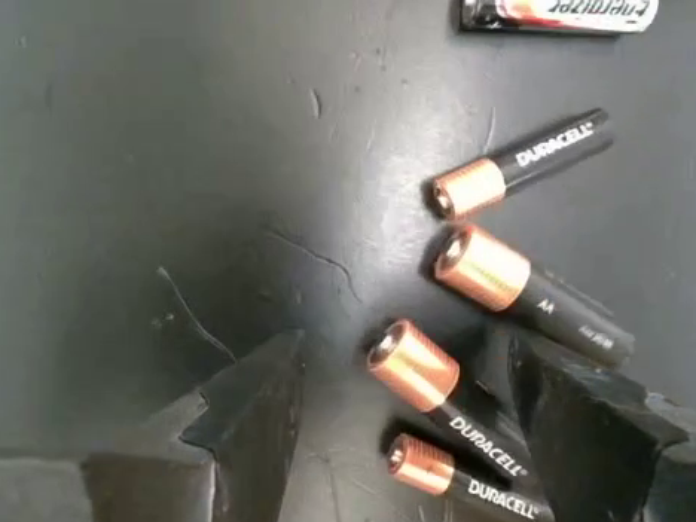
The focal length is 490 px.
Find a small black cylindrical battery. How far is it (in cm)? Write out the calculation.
Location: (571, 140)
Edges: (435, 205), (611, 123)
Size in pixels = sqrt((611 - 435)**2 + (205 - 123)**2) = 194 px
Actual size ~ 4.6 cm
Distance from the camera = focal length * actual size / size in pixels = 490 * 4.6 / 194 = 11.6 cm
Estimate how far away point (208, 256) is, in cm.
11.3
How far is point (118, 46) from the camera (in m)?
0.105
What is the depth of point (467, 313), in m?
0.124
